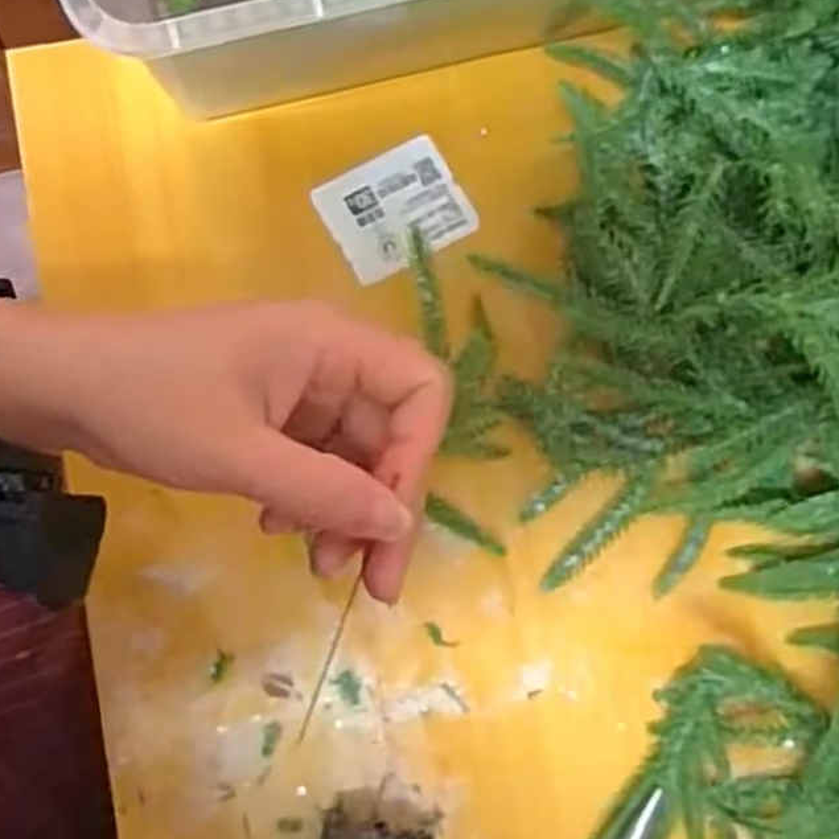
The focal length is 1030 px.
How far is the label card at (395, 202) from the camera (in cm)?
43.6
